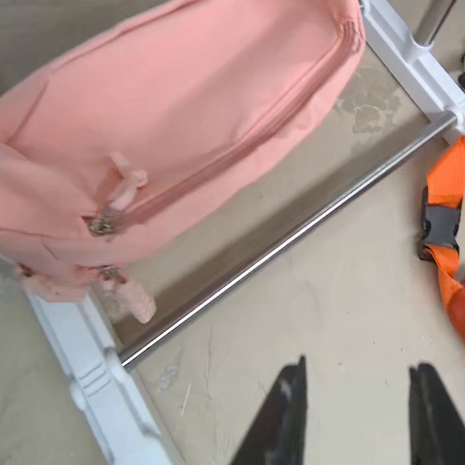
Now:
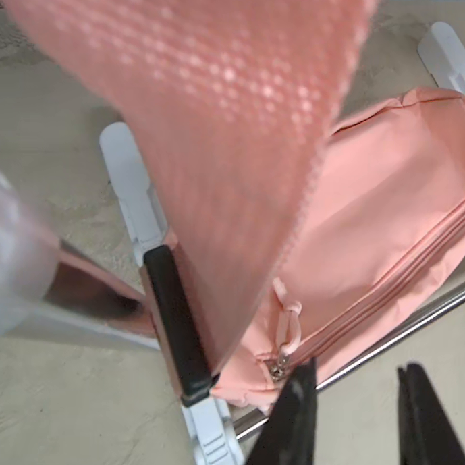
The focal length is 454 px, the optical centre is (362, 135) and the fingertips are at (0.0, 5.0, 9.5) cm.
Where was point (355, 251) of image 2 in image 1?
[214, 116]
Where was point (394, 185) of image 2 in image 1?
[256, 48]
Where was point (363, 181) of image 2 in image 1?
[221, 50]
